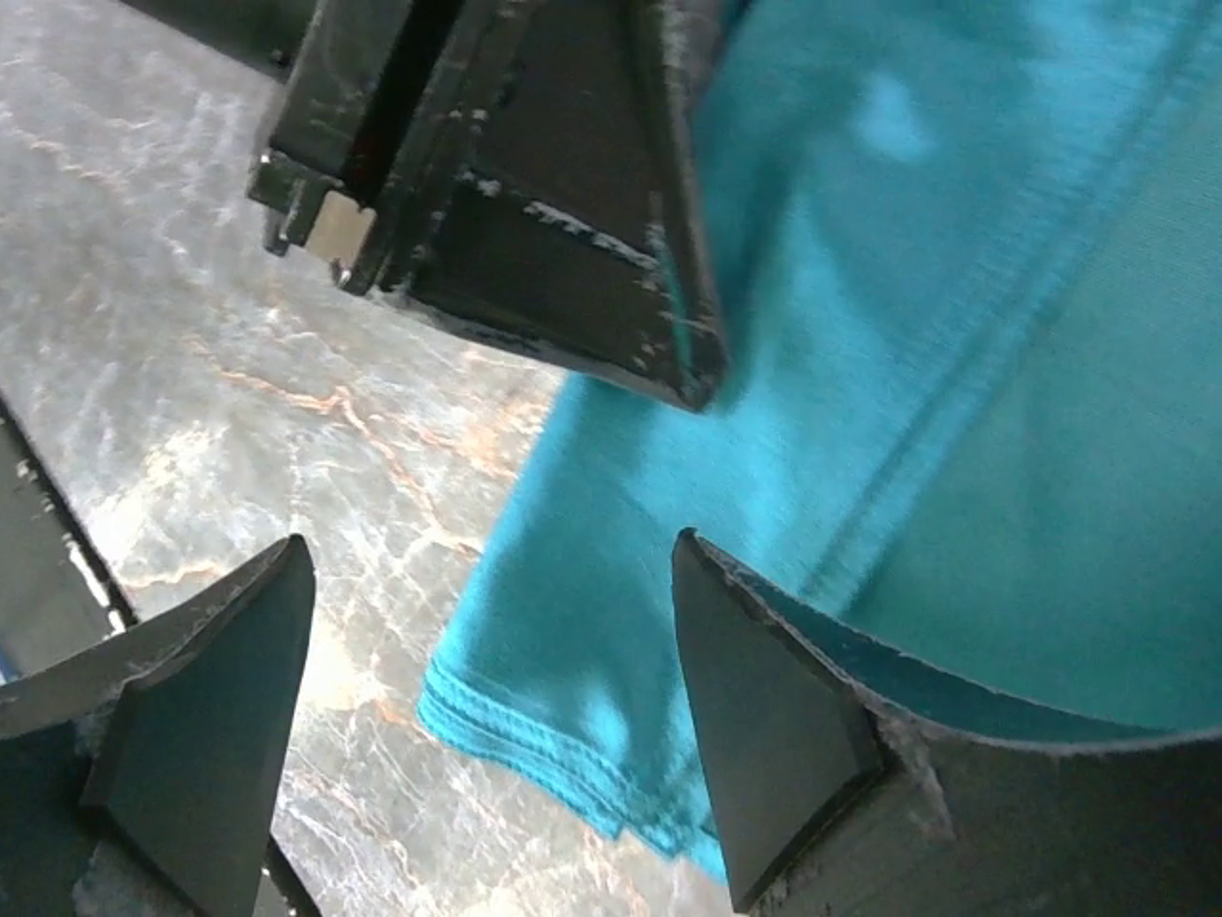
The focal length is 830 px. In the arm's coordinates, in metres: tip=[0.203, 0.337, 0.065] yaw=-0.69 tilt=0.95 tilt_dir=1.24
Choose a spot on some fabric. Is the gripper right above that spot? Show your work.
Fabric: at (928, 134)
Spot straight below the gripper: (587, 529)
Gap right in the picture: about 0.071 m
Gap up in the picture: about 0.082 m
Picture right, in the arm's axes = (cos(yaw), sin(yaw)) = (cos(-0.69), sin(-0.69)) = (0.771, -0.637)
Picture up, in the arm's axes = (-sin(yaw), cos(yaw)) = (0.637, 0.771)
Move = gap right * picture right + gap up * picture up = 0.071 * (0.771, -0.637) + 0.082 * (0.637, 0.771) = (0.107, 0.018) m
Target = tip + move = (0.203, 0.337) + (0.107, 0.018) = (0.310, 0.355) m
Length of the move = sqrt(0.107^2 + 0.018^2) = 0.109 m
Lined up (within 0.02 m)? 0.109 >= 0.02, so no
